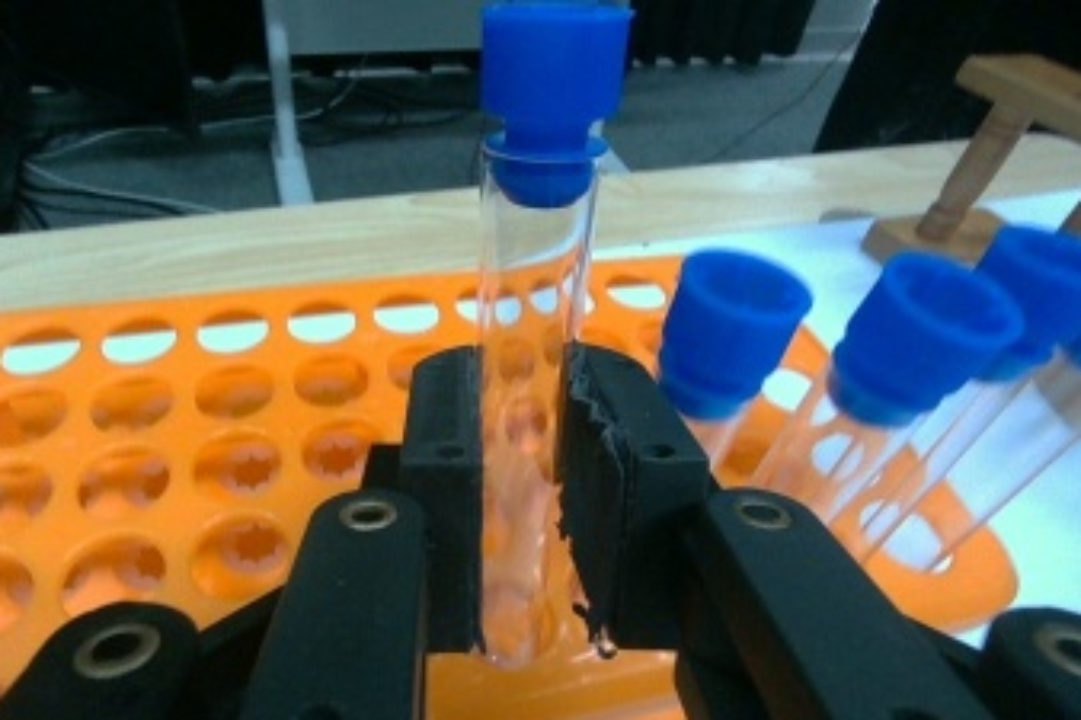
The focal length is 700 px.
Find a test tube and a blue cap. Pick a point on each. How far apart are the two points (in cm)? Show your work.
Test tube: at (935, 321), depth: about 8.0 cm
Blue cap: at (743, 299), depth: about 8.7 cm
Gap in the image plane: about 2.0 cm
Depth gap = 8.7 - 8.0 = 0.7 cm
Distance = sqrt(gap in the image plane^2 + depth gap^2) = sqrt(2.0^2 + 0.7^2) = 2.1 cm
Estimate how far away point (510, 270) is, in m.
0.074
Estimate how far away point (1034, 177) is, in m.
0.424
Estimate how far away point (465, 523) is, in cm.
7.6
